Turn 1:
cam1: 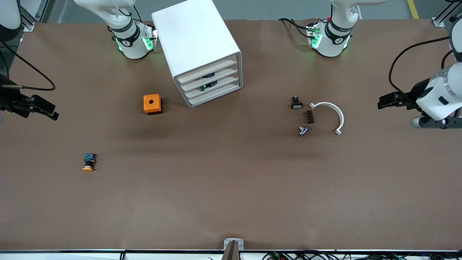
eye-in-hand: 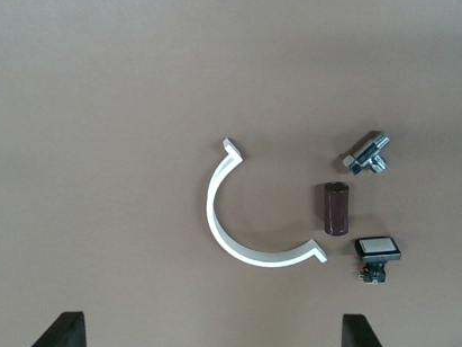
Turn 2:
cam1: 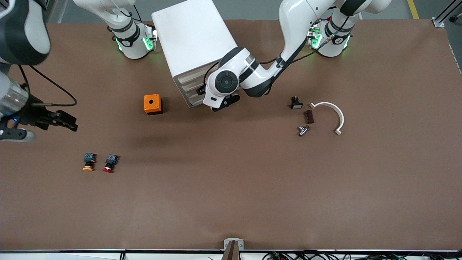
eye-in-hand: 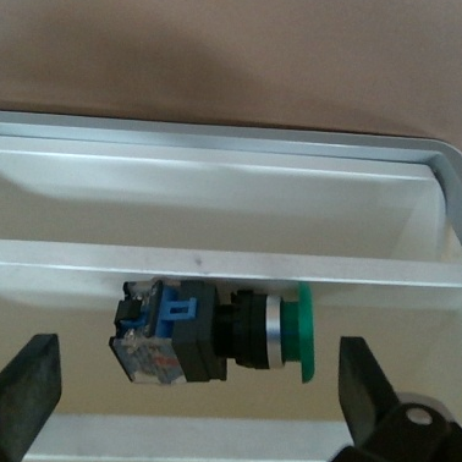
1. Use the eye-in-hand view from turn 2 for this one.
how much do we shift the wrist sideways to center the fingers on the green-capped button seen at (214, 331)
Right by 4mm
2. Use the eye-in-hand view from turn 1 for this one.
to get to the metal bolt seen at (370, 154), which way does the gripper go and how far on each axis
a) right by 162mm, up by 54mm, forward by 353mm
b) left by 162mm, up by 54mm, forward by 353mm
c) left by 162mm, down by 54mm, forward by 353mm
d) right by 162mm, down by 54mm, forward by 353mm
a)
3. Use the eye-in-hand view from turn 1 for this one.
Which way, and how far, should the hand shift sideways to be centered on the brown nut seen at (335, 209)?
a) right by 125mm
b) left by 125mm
a)
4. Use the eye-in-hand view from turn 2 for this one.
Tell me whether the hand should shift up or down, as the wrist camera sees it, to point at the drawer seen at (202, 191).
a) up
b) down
a)
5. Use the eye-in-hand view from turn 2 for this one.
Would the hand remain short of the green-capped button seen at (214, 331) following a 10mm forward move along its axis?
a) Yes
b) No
a)
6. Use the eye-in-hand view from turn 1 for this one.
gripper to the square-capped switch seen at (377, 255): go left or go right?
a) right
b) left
a)
